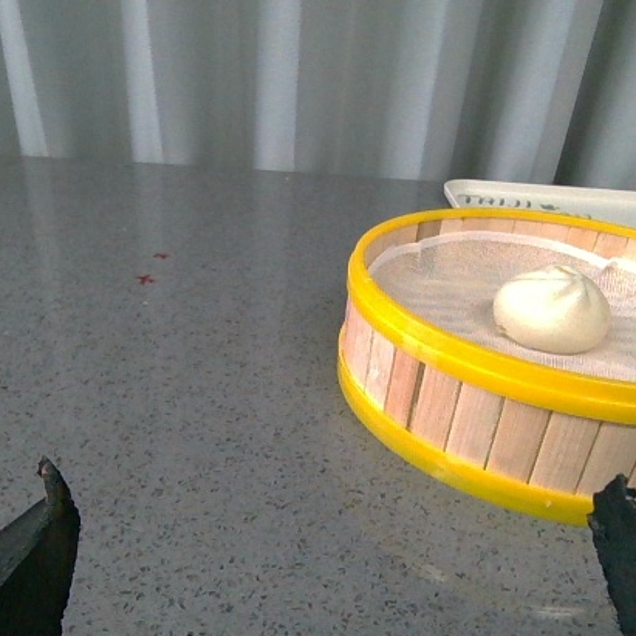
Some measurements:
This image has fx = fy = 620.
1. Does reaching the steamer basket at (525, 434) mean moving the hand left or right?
right
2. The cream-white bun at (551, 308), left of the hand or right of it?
right
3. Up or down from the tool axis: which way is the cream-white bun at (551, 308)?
down
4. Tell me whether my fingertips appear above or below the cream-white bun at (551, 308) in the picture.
below
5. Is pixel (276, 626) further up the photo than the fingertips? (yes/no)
no
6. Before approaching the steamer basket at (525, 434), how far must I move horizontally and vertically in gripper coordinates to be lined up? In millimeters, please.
right: 90 millimeters, down: 70 millimeters
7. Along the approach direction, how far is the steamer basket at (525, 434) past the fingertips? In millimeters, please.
roughly 121 millimeters
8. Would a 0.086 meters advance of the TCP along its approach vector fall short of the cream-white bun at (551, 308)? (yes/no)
yes
